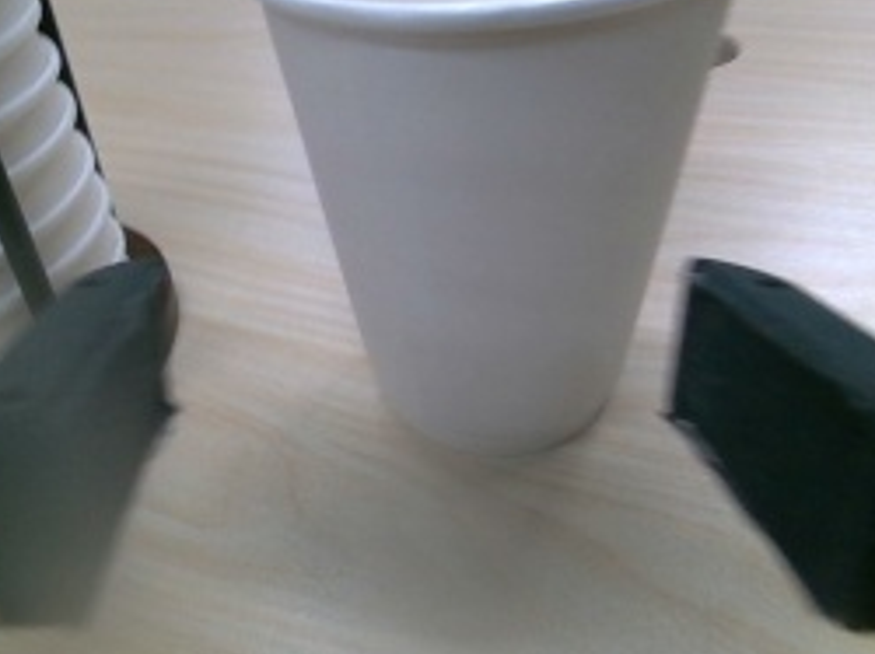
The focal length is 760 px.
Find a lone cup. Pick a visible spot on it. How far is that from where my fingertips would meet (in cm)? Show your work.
Where the fingertips would meet: at (412, 302), depth ~ 11.2 cm
Lone cup: at (505, 138), depth ~ 11.7 cm
Forward = object depth - fingertip depth = 11.7 - 11.2 = 0.5 cm
Right of the fingertips ~ 1.5 cm
Down from the fingertips ~ -2.5 cm
Total distance = sqrt(forward**2 + right**2 + down**2) = sqrt(0.5**2 + 1.5**2 + (-2.5)**2) = 3.0 cm
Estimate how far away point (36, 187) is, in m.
0.169
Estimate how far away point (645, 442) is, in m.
0.172
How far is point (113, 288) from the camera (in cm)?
9.4
